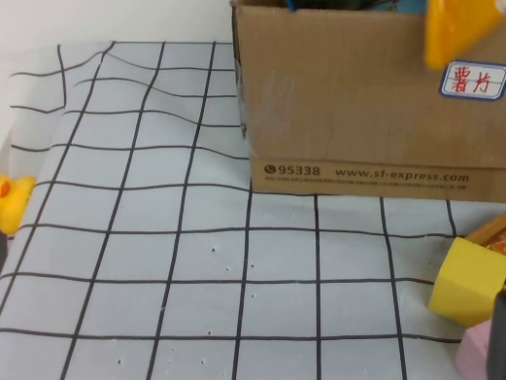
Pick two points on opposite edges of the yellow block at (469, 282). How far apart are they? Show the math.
Actual span ~ 4.8 cm
Edges: (454, 320), (483, 248)
Apparent span = sqrt((483 - 454)**2 + (320 - 248)**2) = 78 px
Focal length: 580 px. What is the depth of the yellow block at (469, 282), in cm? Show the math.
Distance = focal length * actual span / apparent span = 580 * 4.8 / 78 = 35.7 cm
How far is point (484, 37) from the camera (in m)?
0.328
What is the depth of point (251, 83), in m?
0.361
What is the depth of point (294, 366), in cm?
34.6
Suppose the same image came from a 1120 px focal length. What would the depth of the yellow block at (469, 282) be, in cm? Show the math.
Distance = focal length * actual span / apparent span = 1120 * 4.8 / 78 = 68.9 cm
